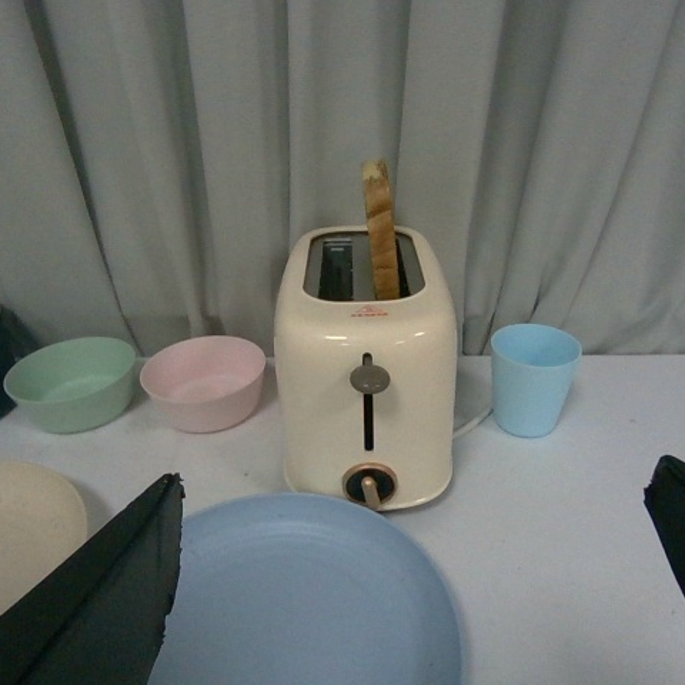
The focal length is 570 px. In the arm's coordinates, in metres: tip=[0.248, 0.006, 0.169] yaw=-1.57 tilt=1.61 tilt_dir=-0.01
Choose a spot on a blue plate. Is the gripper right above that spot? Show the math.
Blue plate: at (303, 588)
Going straight down, the gripper lands: below the picture
Offset right in the picture ≈ -0.043 m
Offset up in the picture ≈ 0.180 m
Picture right, in the arm's axes = (cos(yaw), sin(yaw)) = (cos(-1.57), sin(-1.57)) = (0.001, -1.000)
Picture up, in the arm's axes = (-sin(yaw), cos(yaw)) = (1.000, 0.001)
Move = offset right × picture right + offset up × picture up = -0.043 × (0.001, -1.000) + 0.180 × (1.000, 0.001) = (0.180, 0.043) m
Goal = tip + move = (0.248, 0.006) + (0.180, 0.043) = (0.428, 0.049) m
Length of the move = √(0.180² + 0.043²) = 0.185 m
Lined up (within 0.02 m)? 0.185 ≥ 0.02, so no
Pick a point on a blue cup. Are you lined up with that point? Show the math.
Blue cup: at (531, 396)
Going straight down, the gripper lands: below the picture
Offset right in the picture ≈ 0.144 m
Offset up in the picture ≈ 0.330 m
Picture right, in the arm's axes = (cos(yaw), sin(yaw)) = (cos(-1.57), sin(-1.57)) = (0.001, -1.000)
Picture up, in the arm's axes = (-sin(yaw), cos(yaw)) = (1.000, 0.001)
Move = offset right × picture right + offset up × picture up = 0.144 × (0.001, -1.000) + 0.330 × (1.000, 0.001) = (0.330, -0.144) m
Goal = tip + move = (0.248, 0.006) + (0.330, -0.144) = (0.578, -0.138) m
Length of the move = √(0.330² + (-0.144)²) = 0.360 m
Lined up (within 0.02 m)? 0.360 ≥ 0.02, so no
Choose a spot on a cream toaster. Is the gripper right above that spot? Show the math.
Cream toaster: at (366, 364)
Going straight down, the gripper lands: below the picture
Offset right in the picture ≈ 0.002 m
Offset up in the picture ≈ 0.230 m
Picture right, in the arm's axes = (cos(yaw), sin(yaw)) = (cos(-1.57), sin(-1.57)) = (0.001, -1.000)
Picture up, in the arm's axes = (-sin(yaw), cos(yaw)) = (1.000, 0.001)
Move = offset right × picture right + offset up × picture up = 0.002 × (0.001, -1.000) + 0.230 × (1.000, 0.001) = (0.230, -0.002) m
Goal = tip + move = (0.248, 0.006) + (0.230, -0.002) = (0.478, 0.004) m
Length of the move = √(0.230² + (-0.002)²) = 0.230 m
Lined up (within 0.02 m)? 0.230 ≥ 0.02, so no
